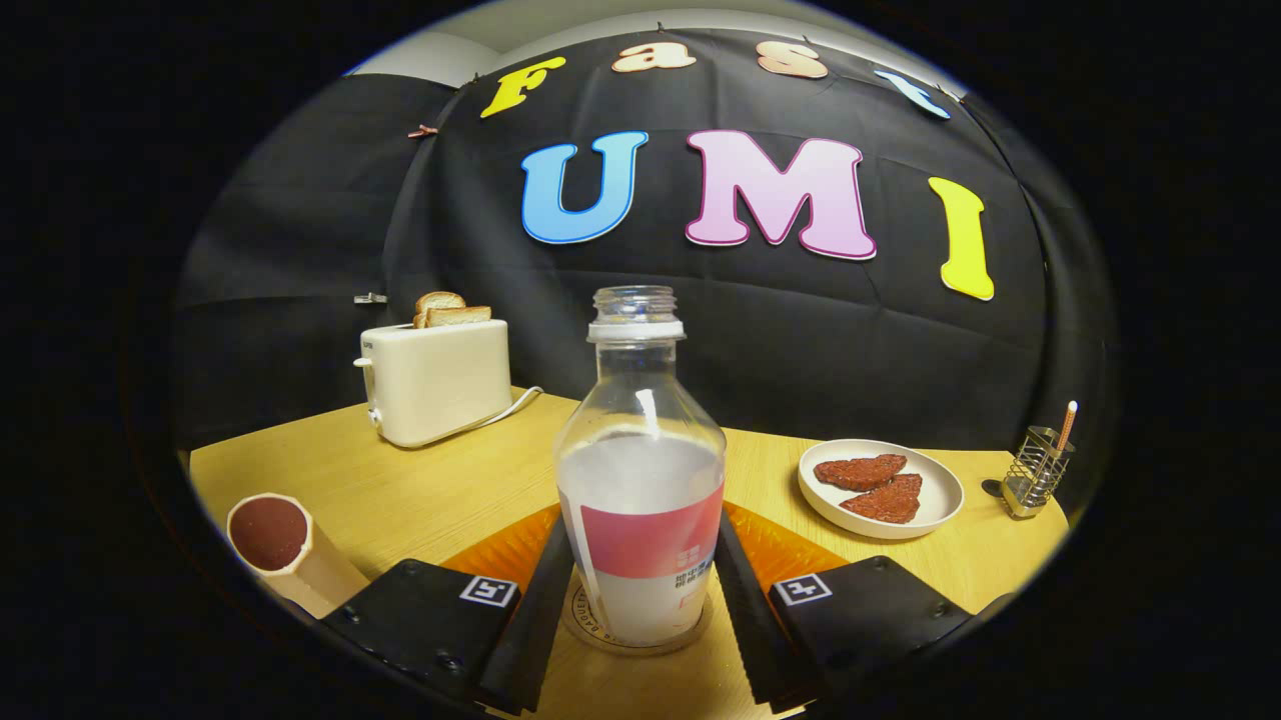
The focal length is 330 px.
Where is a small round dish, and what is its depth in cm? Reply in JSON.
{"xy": [865, 448], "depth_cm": 34.3}
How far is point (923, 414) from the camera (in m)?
0.453
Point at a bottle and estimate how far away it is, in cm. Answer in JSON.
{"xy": [637, 451], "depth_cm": 9.4}
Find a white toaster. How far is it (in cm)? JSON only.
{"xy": [437, 371], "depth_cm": 37.2}
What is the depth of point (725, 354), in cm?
56.7
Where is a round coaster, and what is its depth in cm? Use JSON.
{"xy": [580, 611], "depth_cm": 12.3}
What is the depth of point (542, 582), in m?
0.077
